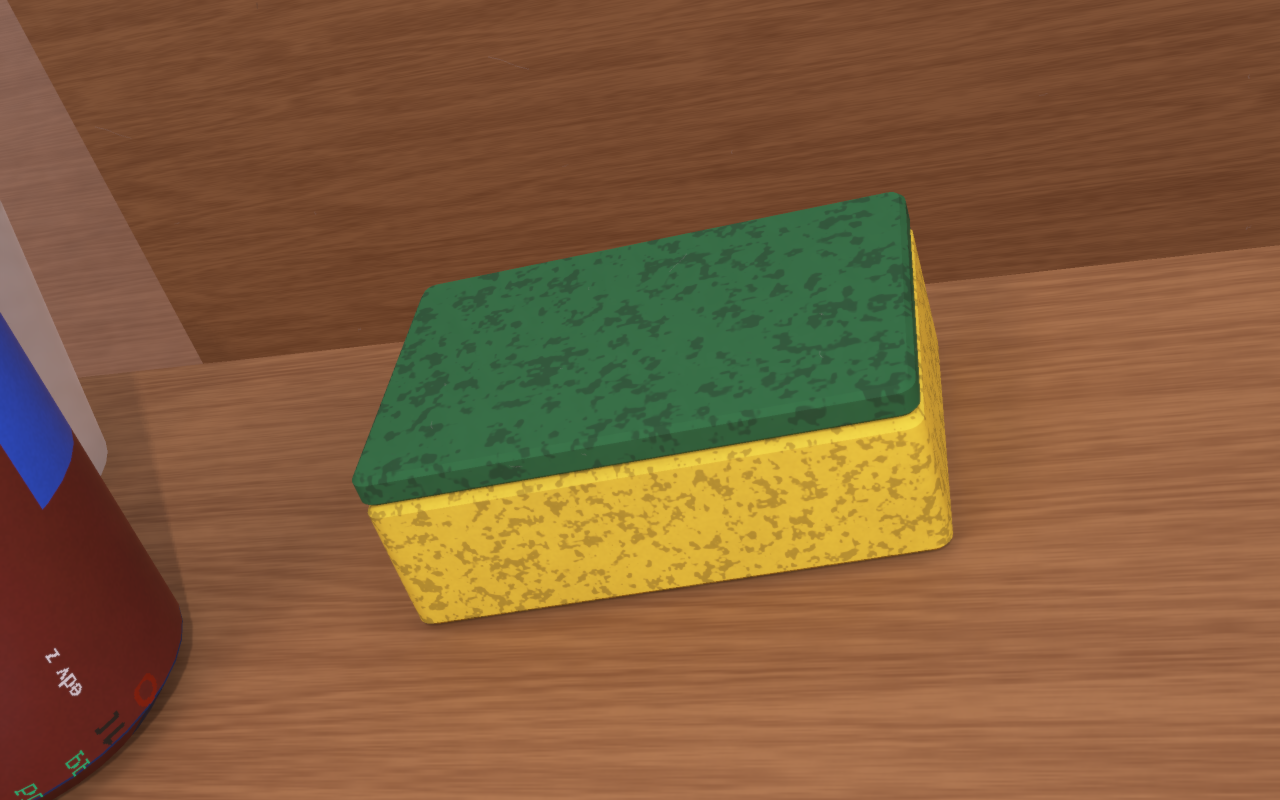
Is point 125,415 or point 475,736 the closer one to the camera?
point 475,736

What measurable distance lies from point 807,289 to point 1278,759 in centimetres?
10.5

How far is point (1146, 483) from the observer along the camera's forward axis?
0.26 m

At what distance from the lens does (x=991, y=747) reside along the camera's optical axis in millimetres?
230

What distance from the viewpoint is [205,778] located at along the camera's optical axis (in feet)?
0.90

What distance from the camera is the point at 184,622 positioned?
0.31 meters

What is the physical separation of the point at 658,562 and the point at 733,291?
0.05 m

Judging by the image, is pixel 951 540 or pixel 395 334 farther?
pixel 395 334

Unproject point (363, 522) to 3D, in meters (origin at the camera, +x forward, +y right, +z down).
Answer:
(0.320, -0.054, 0.024)

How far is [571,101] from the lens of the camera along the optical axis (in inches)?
24.53

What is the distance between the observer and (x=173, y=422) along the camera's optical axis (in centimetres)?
37.4

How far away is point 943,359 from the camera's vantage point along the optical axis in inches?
12.10

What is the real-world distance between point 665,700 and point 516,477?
0.04 m

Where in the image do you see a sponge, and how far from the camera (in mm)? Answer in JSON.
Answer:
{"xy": [665, 417], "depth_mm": 257}

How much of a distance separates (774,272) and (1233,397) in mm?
80

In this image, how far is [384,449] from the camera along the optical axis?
273 mm

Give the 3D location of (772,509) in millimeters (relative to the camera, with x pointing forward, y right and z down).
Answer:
(262, 21, 18)

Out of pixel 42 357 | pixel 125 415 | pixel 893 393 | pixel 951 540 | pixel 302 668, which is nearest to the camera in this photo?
pixel 893 393
